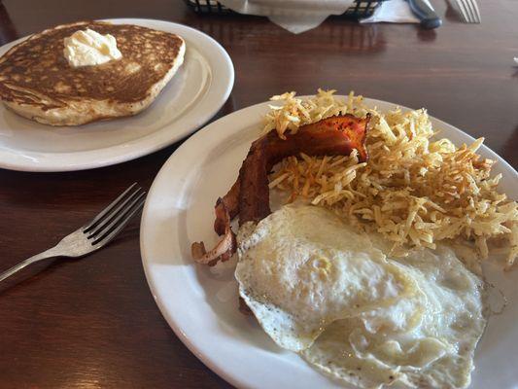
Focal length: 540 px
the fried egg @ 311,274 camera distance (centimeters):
25.7
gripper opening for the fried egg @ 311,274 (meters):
0.087
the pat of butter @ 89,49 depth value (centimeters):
38.6
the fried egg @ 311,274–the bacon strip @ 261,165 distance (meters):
0.080
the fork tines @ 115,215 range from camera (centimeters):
31.4
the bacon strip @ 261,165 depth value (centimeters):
30.9
